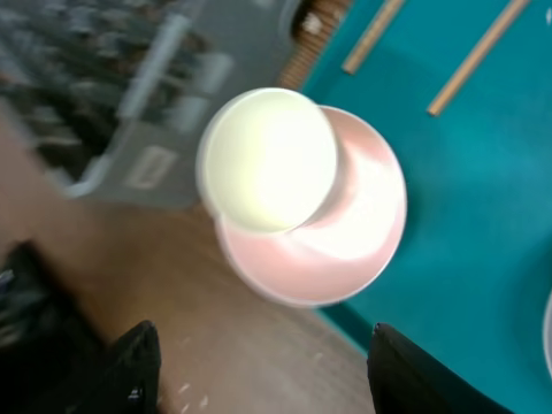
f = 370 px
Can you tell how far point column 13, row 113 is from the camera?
About 269 mm.
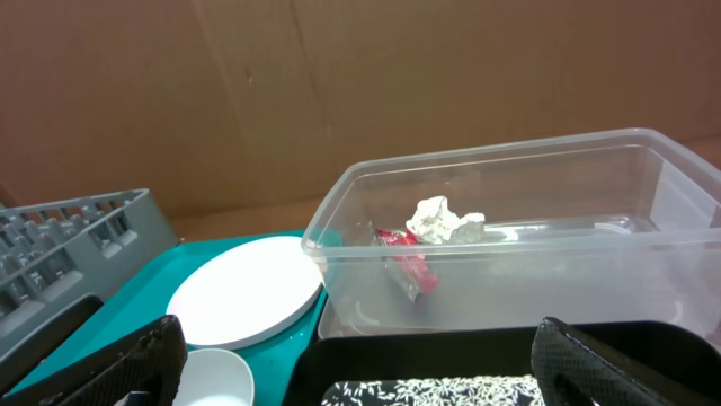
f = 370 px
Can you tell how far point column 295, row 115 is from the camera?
About 601 mm.
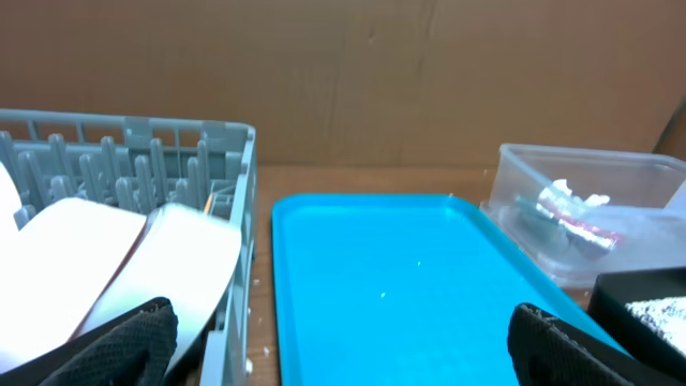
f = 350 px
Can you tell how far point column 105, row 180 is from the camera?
About 430 mm.
